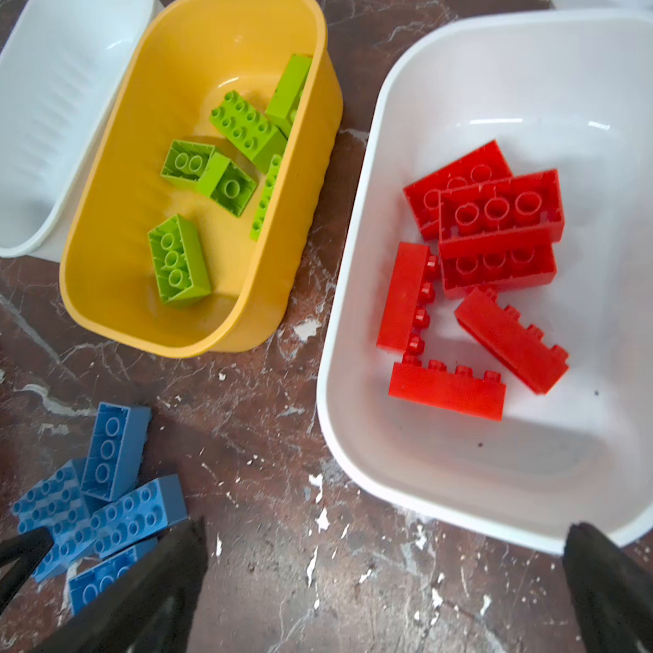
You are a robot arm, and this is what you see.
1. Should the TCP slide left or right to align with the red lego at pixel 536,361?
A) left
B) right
B
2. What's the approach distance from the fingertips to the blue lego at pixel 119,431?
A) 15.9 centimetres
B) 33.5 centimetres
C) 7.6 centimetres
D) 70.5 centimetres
A
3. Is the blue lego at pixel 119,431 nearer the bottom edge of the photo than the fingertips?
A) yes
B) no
B
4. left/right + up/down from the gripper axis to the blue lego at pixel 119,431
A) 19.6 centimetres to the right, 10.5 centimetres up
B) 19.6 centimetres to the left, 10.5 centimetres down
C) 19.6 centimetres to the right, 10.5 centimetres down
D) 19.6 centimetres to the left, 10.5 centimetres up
B
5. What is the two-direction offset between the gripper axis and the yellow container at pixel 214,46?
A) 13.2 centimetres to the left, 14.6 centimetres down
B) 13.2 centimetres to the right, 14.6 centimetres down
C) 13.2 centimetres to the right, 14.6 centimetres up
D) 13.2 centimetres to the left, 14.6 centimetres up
D
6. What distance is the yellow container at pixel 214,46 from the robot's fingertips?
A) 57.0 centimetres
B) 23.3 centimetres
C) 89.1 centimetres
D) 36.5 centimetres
D
